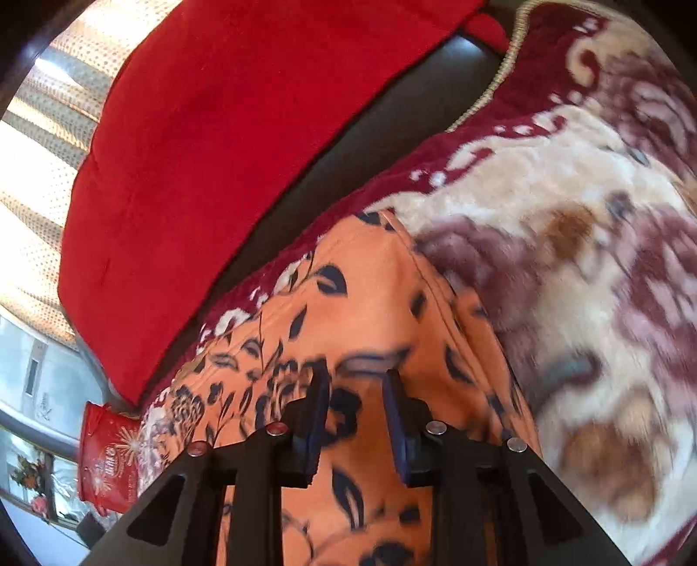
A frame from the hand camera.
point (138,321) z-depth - 17.9 in.
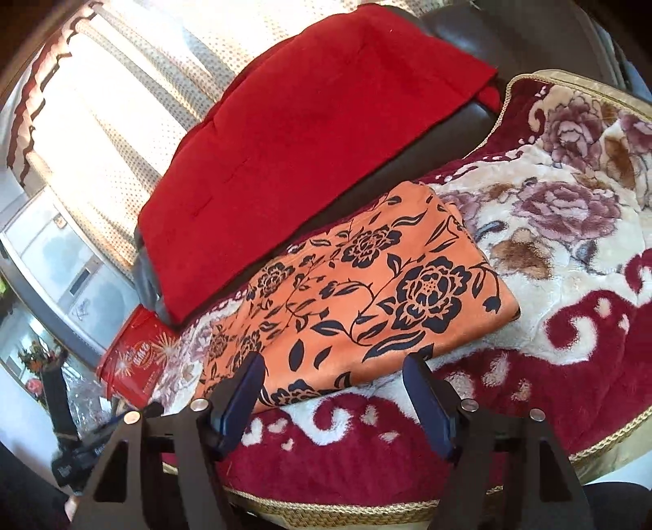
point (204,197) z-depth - 25.7 in.
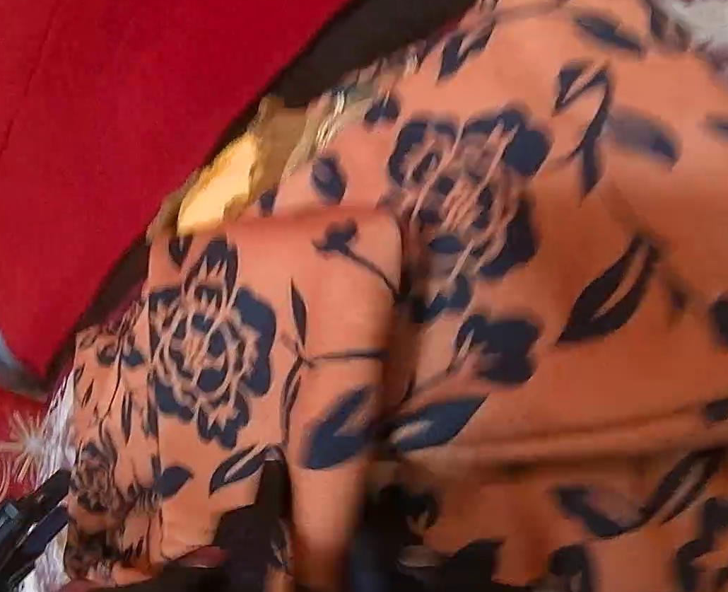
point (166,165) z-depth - 13.4 in.
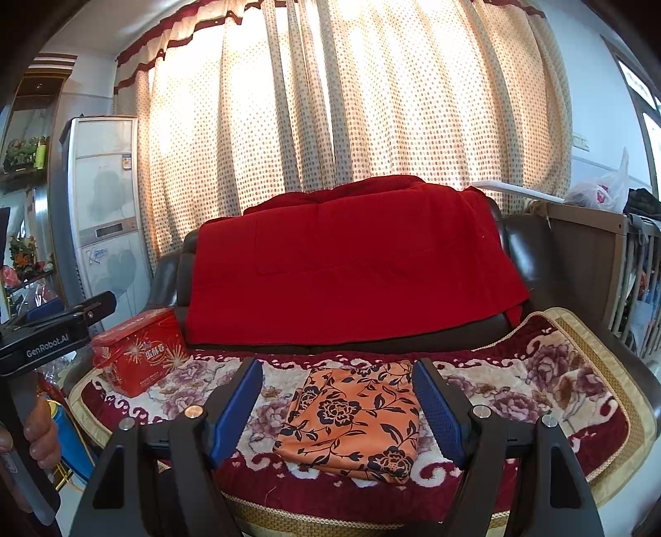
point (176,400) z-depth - 22.2 in.
